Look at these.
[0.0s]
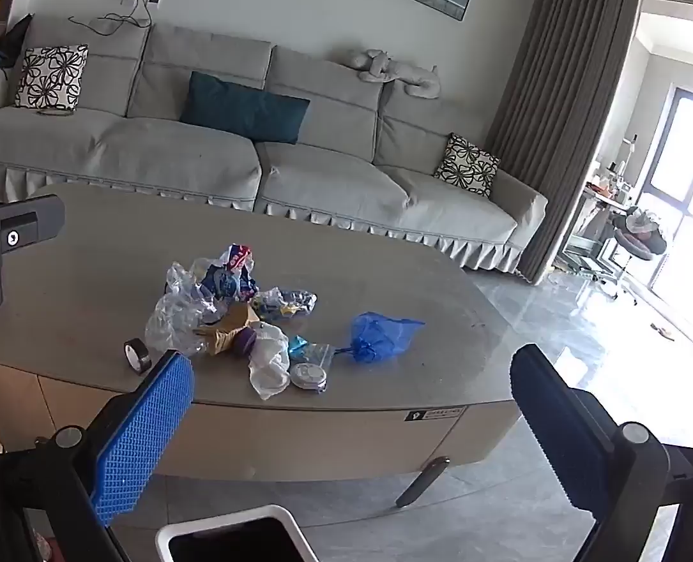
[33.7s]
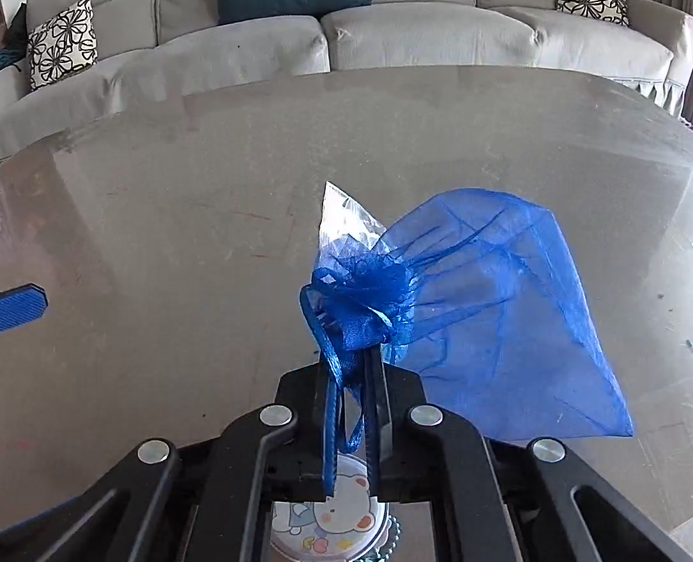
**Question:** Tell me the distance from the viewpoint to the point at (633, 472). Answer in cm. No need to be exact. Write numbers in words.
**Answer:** fifteen centimetres

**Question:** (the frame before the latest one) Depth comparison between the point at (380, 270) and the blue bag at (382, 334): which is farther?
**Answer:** the point at (380, 270)

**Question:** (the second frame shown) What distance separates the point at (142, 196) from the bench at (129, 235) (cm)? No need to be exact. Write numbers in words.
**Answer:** seven centimetres

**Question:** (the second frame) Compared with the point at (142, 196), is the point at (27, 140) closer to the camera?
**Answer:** no

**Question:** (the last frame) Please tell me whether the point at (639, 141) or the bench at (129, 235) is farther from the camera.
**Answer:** the point at (639, 141)

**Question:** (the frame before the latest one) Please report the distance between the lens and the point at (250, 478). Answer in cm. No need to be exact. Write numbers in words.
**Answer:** sixty-four centimetres

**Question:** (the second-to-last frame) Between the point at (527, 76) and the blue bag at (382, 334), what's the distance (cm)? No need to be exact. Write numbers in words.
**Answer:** two hundred seventy-five centimetres

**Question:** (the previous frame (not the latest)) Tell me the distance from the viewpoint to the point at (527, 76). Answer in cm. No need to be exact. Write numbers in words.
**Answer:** two hundred forty-six centimetres

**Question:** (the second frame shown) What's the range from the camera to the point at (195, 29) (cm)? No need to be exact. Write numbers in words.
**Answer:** one hundred thirty-six centimetres

